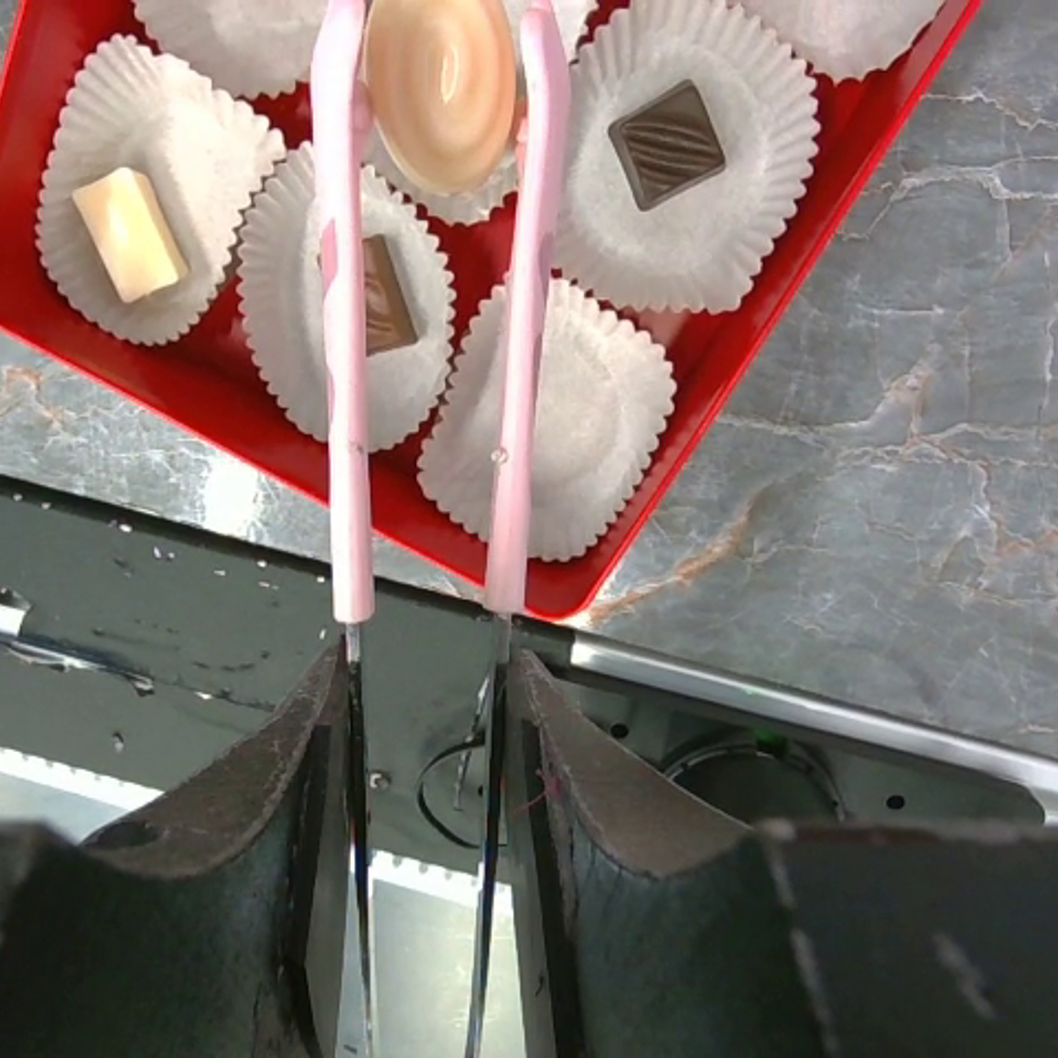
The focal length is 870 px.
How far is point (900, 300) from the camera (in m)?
0.257
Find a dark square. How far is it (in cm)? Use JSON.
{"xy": [666, 144], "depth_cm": 24.0}
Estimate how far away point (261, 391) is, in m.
0.291
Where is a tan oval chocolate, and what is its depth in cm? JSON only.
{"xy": [439, 84], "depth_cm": 13.4}
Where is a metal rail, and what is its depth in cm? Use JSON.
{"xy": [843, 730], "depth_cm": 30.3}
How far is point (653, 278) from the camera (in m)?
0.258
